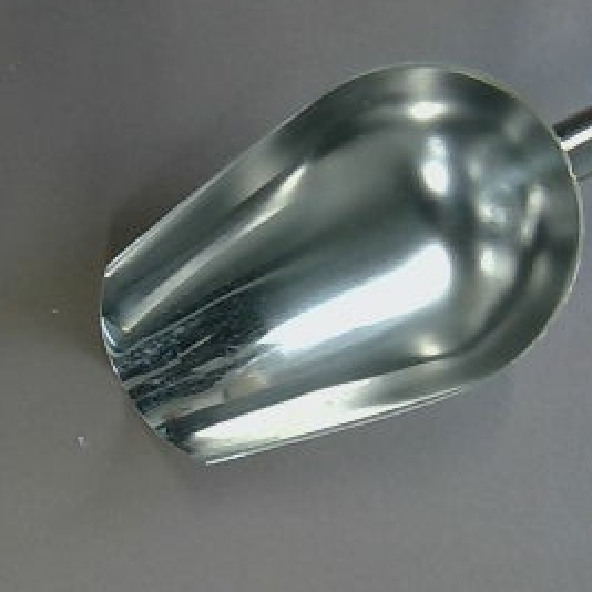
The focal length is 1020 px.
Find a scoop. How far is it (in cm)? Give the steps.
Position in the image: (353, 291)
Endpoints: (406, 65), (568, 292)
Apparent size = √((568 - 406)² + (292 - 65)²) = 279 px
Real size ≈ 8.2 cm
Distance = focal length · real size / apparent size = 1020 · 8.2 / 279 = 30.0 cm
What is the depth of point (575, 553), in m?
0.353
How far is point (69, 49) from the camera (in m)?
0.327
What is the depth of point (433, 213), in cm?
31.0
